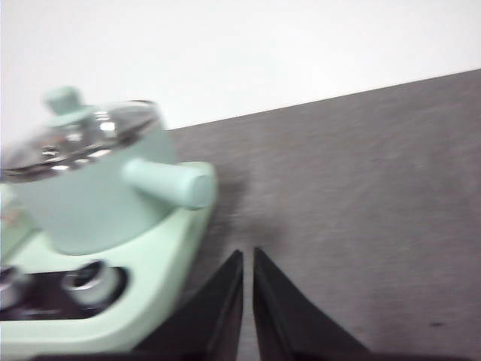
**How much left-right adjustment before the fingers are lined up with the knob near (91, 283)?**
11.2 centimeters to the left.

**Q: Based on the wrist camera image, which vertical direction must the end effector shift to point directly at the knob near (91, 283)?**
Down.

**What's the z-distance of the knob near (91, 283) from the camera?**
About 24.4 centimeters.

